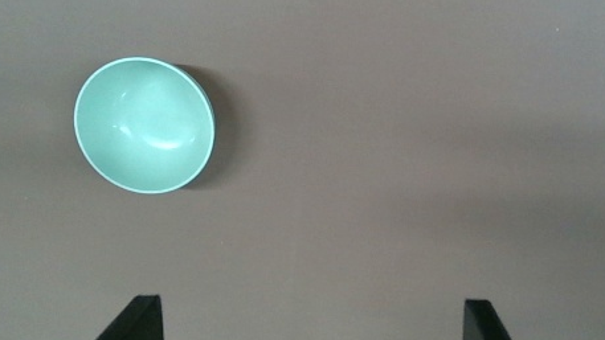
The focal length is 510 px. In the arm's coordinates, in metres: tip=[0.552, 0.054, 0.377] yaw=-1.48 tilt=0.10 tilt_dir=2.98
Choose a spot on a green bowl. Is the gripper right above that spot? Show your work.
Green bowl: at (143, 115)
Where the gripper would land: (346, 104)
Error right in the image ~ -0.214 m
Error up in the image ~ -0.010 m
Image right, in the arm's axes = (cos(yaw), sin(yaw)) = (cos(-1.48), sin(-1.48)) = (0.091, -0.996)
Image up, in the arm's axes = (-sin(yaw), cos(yaw)) = (0.996, 0.091)
Move = error right * image right + error up * image up = -0.214 * (0.091, -0.996) + (-0.010) * (0.996, 0.091) = (-0.029, 0.212) m
New position = tip + move = (0.552, 0.054) + (-0.029, 0.212) = (0.523, 0.266) m
Distance to move = sqrt((-0.029)**2 + 0.212**2) = 0.214 m
Lined up (within 0.02 m)? 0.214 >= 0.02, so no
